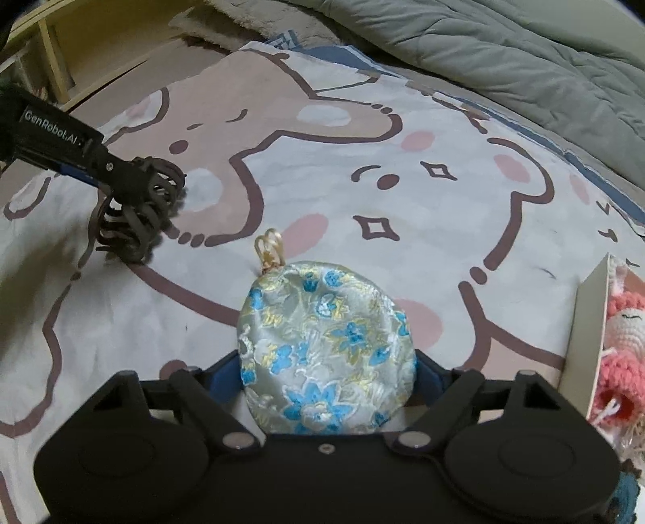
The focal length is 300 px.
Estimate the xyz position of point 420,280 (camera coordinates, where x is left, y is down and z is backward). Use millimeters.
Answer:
(-59, 0, -190)

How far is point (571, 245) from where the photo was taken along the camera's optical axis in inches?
8.28

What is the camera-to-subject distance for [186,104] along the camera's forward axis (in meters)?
0.335

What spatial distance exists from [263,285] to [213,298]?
0.072 meters

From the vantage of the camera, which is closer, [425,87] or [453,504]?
[453,504]

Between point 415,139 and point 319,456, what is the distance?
30.3 centimetres

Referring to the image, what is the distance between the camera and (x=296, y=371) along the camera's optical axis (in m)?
0.112

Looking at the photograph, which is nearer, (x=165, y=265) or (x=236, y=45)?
(x=165, y=265)

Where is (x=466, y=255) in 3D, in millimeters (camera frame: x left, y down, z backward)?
(-99, -18, -201)

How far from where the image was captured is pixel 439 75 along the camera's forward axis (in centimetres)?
44.9

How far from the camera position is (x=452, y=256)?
20.0 centimetres

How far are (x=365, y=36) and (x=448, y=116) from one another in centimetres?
32.8

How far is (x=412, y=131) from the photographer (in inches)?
11.23

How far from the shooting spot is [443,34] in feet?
1.251

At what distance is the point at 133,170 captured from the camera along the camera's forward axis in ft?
0.522

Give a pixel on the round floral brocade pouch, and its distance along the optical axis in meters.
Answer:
[326, 355], 0.117 meters

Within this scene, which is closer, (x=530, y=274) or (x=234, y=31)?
(x=530, y=274)

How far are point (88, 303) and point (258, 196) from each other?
166 mm
